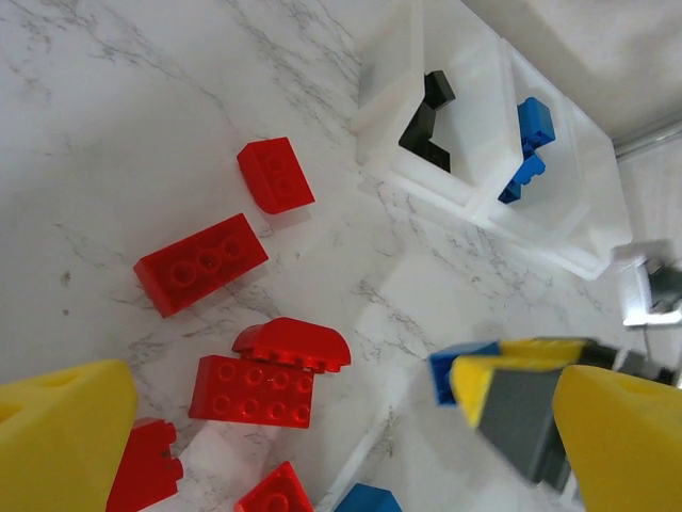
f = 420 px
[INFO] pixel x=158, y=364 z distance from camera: 8 inches
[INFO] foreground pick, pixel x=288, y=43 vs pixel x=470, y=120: pixel x=288, y=43
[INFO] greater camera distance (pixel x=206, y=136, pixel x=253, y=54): pixel x=253, y=54
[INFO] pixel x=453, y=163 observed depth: 15 inches
